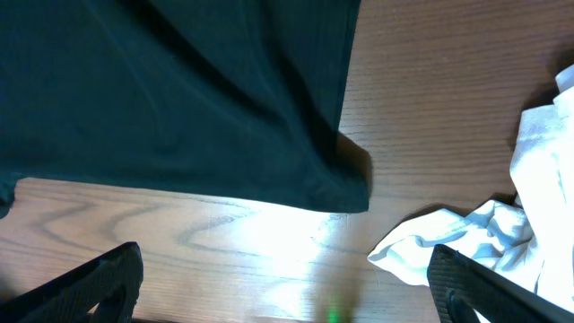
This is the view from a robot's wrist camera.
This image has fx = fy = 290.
Check the distance from my fingertips to the dark fabric at (170, 94).
Approximately 7.8 inches.
How far are the gripper fingertips from the cloth at (515, 237)?
Approximately 8.9 inches.
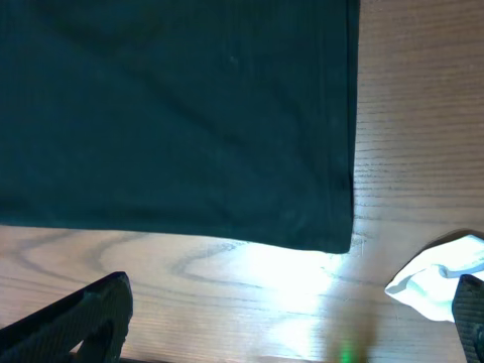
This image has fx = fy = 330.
Check the distance from my fingertips to the dark fabric at (163, 116).
Approximately 7.9 inches.
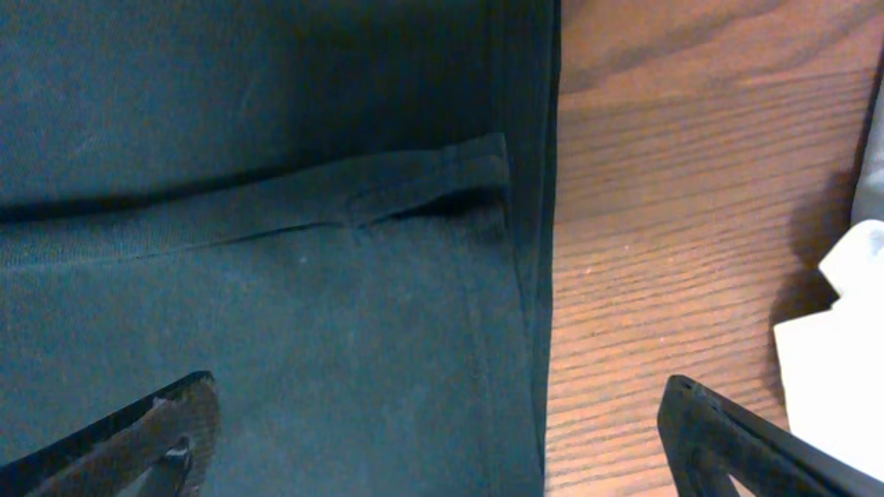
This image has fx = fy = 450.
Check the distance from my fingertips to the black cloth at (176, 101).
Approximately 4.8 inches.
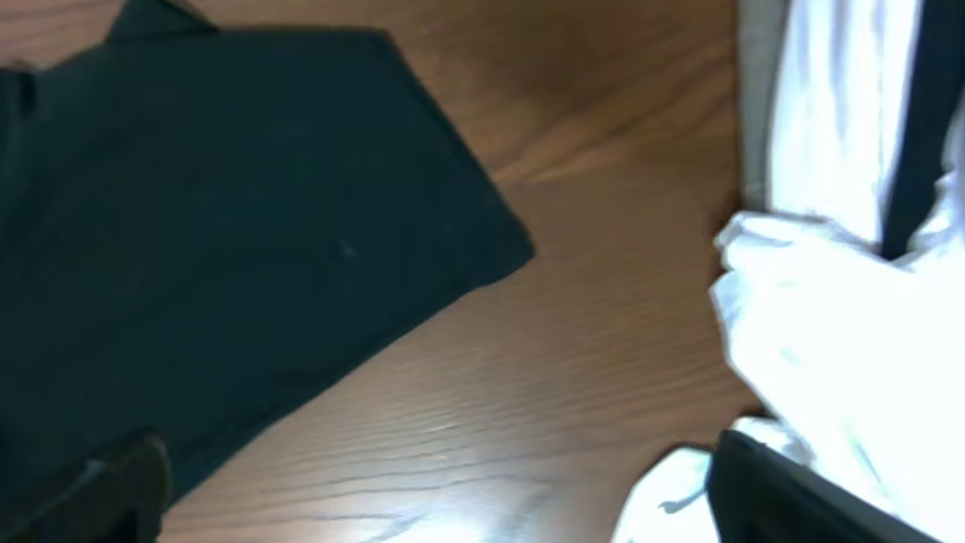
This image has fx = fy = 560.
Check the distance from my fingertips to the dark fabric at (938, 80).
Approximately 13.9 inches.
